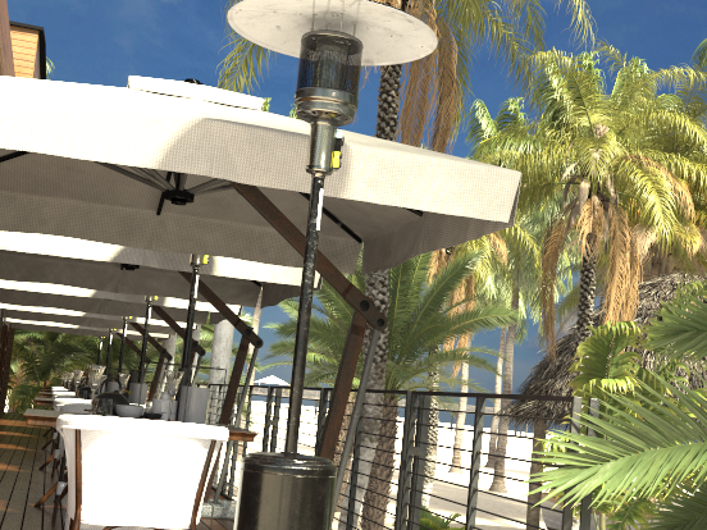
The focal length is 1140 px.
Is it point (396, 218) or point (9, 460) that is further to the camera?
point (9, 460)

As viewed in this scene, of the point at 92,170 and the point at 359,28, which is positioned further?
the point at 92,170

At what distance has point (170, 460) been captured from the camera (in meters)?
4.05

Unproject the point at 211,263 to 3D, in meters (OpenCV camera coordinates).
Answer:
(-0.92, -0.01, 7.51)

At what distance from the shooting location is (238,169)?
4.18 metres

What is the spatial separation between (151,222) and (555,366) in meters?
17.5

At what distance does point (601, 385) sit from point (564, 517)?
9033 millimetres

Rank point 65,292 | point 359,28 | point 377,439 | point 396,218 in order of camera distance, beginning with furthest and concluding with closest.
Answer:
point 377,439
point 65,292
point 396,218
point 359,28

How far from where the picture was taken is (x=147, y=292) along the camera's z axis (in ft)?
32.0

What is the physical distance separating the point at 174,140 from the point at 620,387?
347 inches

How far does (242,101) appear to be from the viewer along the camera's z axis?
16.8ft

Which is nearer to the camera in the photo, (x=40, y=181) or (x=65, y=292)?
(x=40, y=181)

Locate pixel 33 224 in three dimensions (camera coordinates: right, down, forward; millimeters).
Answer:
(-1718, -215, 6289)

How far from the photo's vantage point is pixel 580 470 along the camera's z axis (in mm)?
3437

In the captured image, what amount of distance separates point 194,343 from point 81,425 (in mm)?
7979

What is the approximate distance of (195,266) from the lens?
6932 mm

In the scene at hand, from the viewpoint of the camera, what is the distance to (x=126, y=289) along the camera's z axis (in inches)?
382

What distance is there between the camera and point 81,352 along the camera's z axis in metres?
33.2

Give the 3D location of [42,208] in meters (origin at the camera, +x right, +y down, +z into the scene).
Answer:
(-1.68, -0.31, 6.31)

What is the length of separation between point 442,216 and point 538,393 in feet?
59.6

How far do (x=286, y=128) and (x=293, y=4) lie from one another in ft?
2.64

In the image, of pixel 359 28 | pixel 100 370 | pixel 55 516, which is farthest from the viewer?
pixel 55 516

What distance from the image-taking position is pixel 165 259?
744 centimetres
